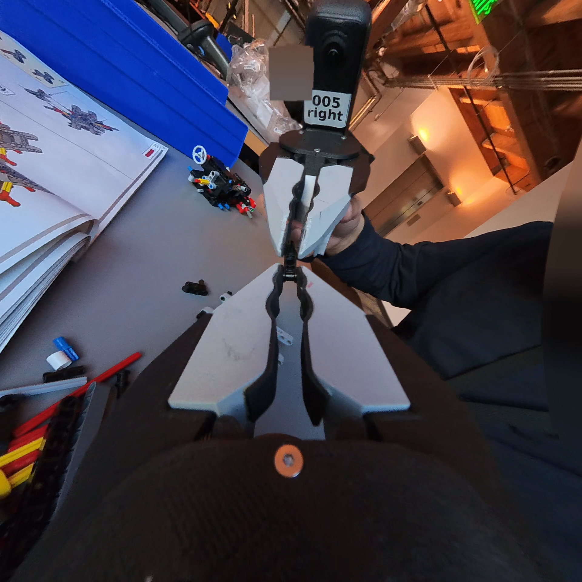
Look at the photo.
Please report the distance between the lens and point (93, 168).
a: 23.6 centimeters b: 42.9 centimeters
a
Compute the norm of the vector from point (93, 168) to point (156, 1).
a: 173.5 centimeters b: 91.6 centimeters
b
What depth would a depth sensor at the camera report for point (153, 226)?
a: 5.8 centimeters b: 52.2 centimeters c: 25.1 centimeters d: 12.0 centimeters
c
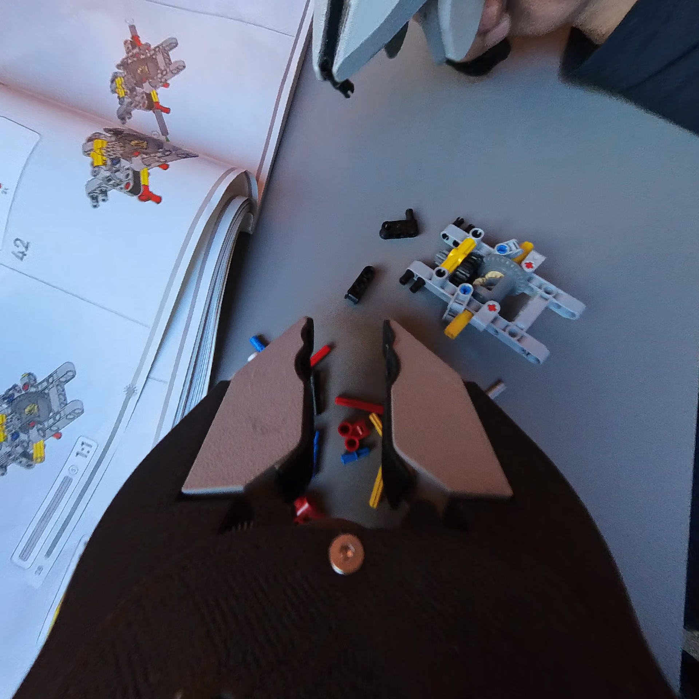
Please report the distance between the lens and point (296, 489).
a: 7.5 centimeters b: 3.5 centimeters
a
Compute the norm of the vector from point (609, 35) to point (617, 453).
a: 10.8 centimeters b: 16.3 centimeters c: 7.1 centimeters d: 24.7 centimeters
d
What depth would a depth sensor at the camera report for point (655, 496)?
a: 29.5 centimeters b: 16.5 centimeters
b
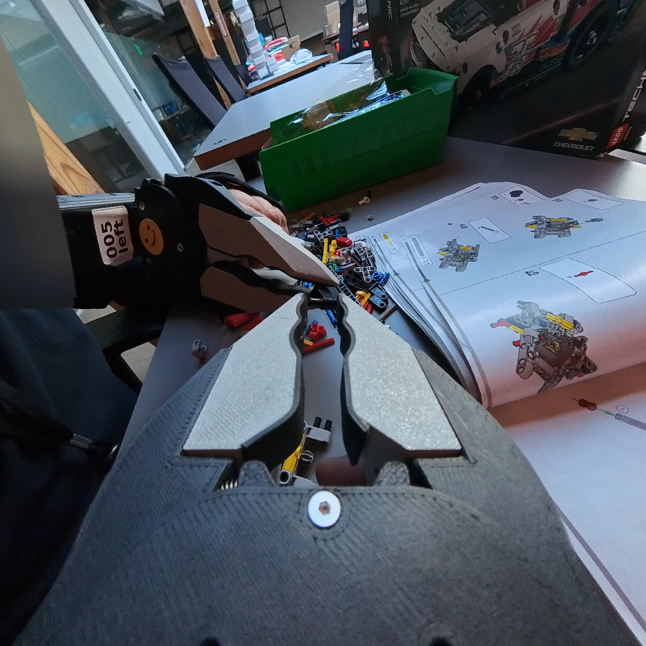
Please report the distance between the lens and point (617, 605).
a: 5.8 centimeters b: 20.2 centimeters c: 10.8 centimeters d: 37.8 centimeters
c
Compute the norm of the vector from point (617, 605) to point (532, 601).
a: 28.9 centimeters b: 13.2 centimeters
b
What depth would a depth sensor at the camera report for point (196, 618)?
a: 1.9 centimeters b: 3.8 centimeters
b
